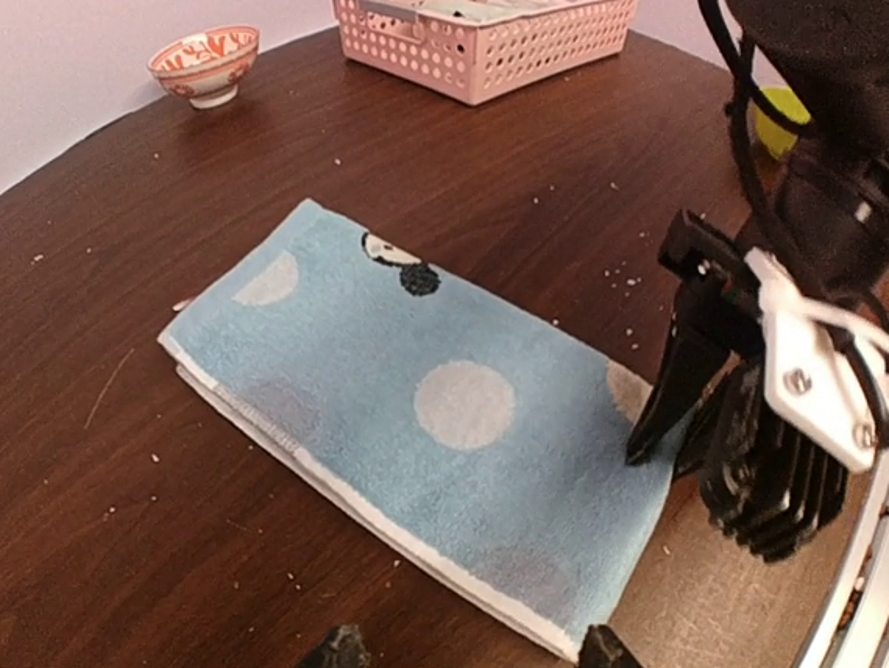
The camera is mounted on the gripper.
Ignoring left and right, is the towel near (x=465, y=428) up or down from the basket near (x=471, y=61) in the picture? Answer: down
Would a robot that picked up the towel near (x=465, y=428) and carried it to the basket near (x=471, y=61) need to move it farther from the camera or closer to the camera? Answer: farther
